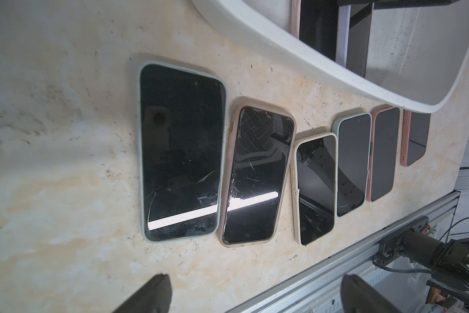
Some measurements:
### is the phone seen at 351,127 on the gripper's right side
yes

### how far away is the phone seen at 351,127 from the camera in this shot
Answer in cm. Round it. Answer in a sentence.
The range from the camera to the phone seen at 351,127 is 26 cm.

### tell me up or down in the wrist image to point at the phone seen at 351,127
Answer in a sentence.
For the jaws to point directly at the phone seen at 351,127, the camera frame direction is up.

